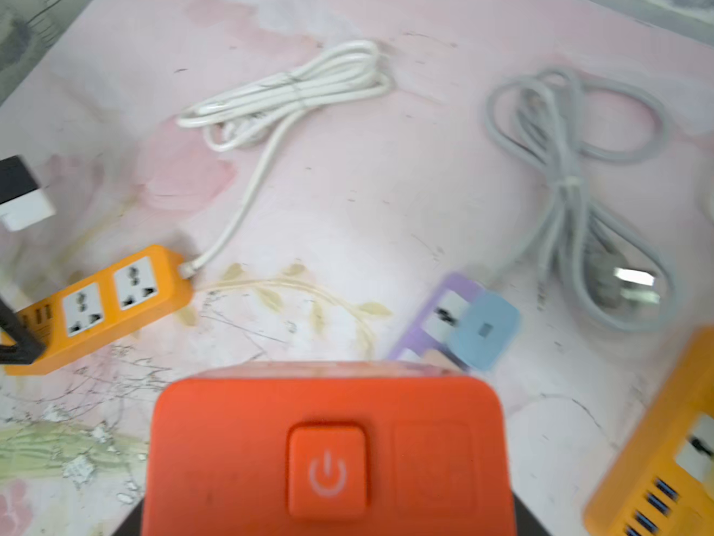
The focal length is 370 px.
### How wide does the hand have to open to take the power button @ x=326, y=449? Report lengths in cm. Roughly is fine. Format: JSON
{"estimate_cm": 1}

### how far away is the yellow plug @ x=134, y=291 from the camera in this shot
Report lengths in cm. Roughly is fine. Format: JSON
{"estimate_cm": 30}

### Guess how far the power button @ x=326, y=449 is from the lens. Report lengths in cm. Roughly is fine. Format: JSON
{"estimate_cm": 6}

